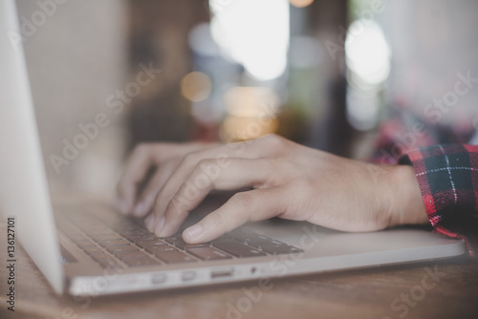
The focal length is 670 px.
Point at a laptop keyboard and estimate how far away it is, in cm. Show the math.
Position in the image: (154, 249)
Edge pixels: (58, 226), (301, 251)
Size in the image = √((301 − 58)² + (251 − 226)²) = 244 px
Real size ≈ 14.5 cm
Depth = focal length × real size / size in the image = 670 × 14.5 / 244 = 39.8 cm
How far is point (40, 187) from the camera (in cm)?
32.3
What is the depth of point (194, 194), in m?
0.435
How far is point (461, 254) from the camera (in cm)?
40.8
